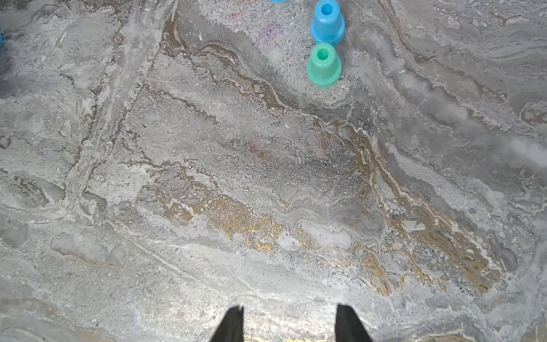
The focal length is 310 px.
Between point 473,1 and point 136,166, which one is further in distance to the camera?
point 136,166

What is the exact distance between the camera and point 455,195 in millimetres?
212

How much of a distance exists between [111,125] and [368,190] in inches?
8.57

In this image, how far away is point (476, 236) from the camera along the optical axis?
20.9cm

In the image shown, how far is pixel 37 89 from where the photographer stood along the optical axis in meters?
0.282

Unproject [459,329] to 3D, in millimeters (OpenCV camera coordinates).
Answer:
(129, 102, 211)

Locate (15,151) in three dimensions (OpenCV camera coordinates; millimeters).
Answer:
(-228, -17, 285)

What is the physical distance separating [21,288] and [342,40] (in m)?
0.330

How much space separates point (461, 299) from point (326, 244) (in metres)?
0.100

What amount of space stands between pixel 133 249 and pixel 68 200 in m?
0.072

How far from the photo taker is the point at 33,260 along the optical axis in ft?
0.914

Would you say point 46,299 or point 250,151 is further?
point 46,299

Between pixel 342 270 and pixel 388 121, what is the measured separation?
10.9 centimetres

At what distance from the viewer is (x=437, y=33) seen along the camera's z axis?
0.709ft

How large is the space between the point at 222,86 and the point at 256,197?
8.9 cm

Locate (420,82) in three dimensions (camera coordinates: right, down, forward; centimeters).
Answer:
(11.0, -6.2, 21.8)

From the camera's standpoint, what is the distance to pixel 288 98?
238 millimetres

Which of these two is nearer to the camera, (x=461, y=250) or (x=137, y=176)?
(x=461, y=250)

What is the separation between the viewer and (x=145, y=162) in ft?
0.854

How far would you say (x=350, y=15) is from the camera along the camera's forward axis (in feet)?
0.752

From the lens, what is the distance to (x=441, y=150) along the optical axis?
21.4cm
